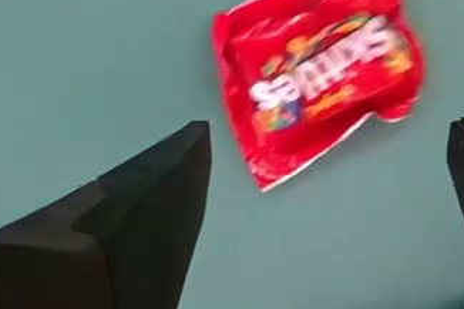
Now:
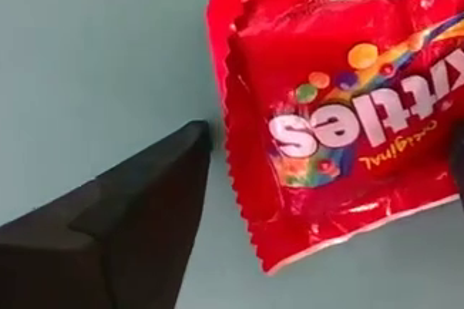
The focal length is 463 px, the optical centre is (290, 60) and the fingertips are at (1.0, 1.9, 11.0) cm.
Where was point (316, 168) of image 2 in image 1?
[280, 116]
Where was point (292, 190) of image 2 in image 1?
[269, 133]
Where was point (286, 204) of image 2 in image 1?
[267, 143]
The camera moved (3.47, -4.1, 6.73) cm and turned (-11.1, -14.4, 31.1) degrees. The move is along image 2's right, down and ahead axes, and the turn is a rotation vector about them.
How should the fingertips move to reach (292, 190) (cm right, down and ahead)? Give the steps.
In image 1: (269, 133)
Lens distortion: small
With the camera's turn undone = (269, 133) rotated by (11.1, 14.4, -31.1) degrees = (399, 16)
Parallax in y = 16 - 190 = -174 px
Pixels from centre = 16 - 60 = -44 px
Depth = (focal length × move down - pixels from centre × move ahead) / parallax = (463 × (-4.1) - (-44) × 6.73) / (-174) = (-1898.3 - (-296.12)) / (-174) = -1602.18 / (-174) = 9.2 cm
Right of the camera = (x - centre x) × depth / focal length = (292 - 290) × 9.2 / 463 = 0.0 cm
Down from the camera = (y - centre y) × depth / focal length = (190 - 60) × 9.2 / 463 = 2.6 cm
From the fingertips = (right, down, depth) - fingertips = (0.0, 2.6, 9.2) - (1.0, 1.9, 11.0) = (-1.0, 0.7, -1.8) cm
Between the fingers? yes
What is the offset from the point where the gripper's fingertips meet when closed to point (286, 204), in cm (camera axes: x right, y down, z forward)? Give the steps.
In image 1: (267, 143)
Lens distortion: small
With the camera's turn undone = (267, 143) rotated by (11.1, 14.4, -31.1) degrees = (402, 26)
Parallax in y = 26 - 204 = -178 px
Pixels from centre = 26 - 60 = -34 px
Depth = (focal length × move down - pixels from centre × move ahead) / parallax = (463 × (-4.1) - (-34) × 6.73) / (-178) = (-1898.3 - (-228.82)) / (-178) = -1669.48 / (-178) = 9.4 cm
Right of the camera = (x - centre x) × depth / focal length = (286 - 290) × 9.4 / 463 = -0.1 cm
Down from the camera = (y - centre y) × depth / focal length = (204 - 60) × 9.4 / 463 = 2.9 cm
From the fingertips = (right, down, depth) - fingertips = (-0.1, 2.9, 9.4) - (1.0, 1.9, 11.0) = (-1.1, 1.0, -1.6) cm
Between the fingers? yes
